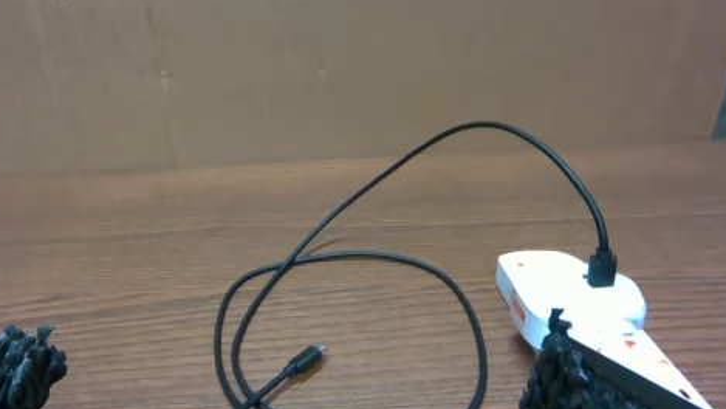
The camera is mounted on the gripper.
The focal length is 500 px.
<question>The connector at x=601, y=273 sideways from the fingers: how far? Roughly is fine. Tell me briefly.</question>
<answer>Estimate: 18cm right.</answer>
<question>how far till the fingertips are even with the connector at x=601, y=273
Roughly is fine. Tell me briefly.</question>
<answer>Approx. 17cm.</answer>
